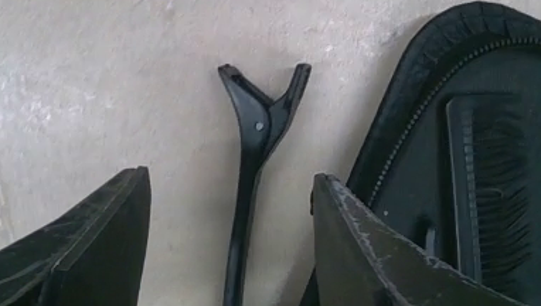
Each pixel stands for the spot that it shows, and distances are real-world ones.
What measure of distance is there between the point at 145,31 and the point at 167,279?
0.08 m

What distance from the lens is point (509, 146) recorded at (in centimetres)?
18.1

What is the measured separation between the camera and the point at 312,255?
0.20 metres

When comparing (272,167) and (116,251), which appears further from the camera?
(272,167)

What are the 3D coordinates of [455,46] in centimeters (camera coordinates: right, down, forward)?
(5.3, -3.1, 17.1)

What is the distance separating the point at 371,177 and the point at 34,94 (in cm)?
10.6

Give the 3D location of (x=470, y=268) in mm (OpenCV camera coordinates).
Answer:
(58, 33, 182)

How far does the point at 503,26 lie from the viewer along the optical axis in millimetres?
172

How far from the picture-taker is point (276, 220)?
19.4 cm

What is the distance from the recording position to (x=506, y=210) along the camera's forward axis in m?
0.18

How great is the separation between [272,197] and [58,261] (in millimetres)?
108

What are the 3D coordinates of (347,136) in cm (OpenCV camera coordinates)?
(2.4, -0.5, 19.1)

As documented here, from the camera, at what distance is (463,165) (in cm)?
17.8

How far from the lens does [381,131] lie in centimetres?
17.5

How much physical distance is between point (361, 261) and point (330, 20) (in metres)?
0.11

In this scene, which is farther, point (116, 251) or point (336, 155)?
point (336, 155)

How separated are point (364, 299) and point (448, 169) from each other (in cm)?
10.8

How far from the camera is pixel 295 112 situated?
18.9 cm

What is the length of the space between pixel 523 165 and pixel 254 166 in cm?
8.0

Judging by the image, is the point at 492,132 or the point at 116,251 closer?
the point at 116,251

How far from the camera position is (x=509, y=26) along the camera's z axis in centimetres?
17.2
